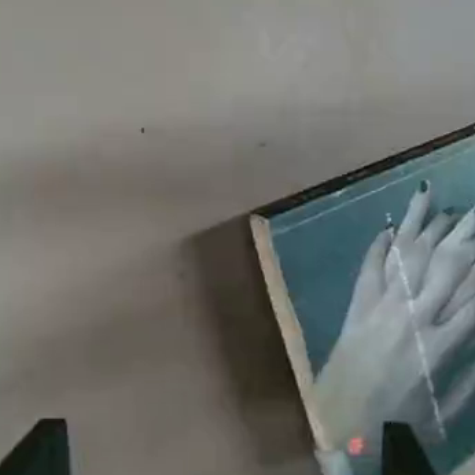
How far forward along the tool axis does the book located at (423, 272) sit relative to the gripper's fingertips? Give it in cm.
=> Approx. 11.3 cm
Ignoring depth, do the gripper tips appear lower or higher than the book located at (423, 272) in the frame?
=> Lower
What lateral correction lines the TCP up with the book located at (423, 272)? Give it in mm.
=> 89 mm right
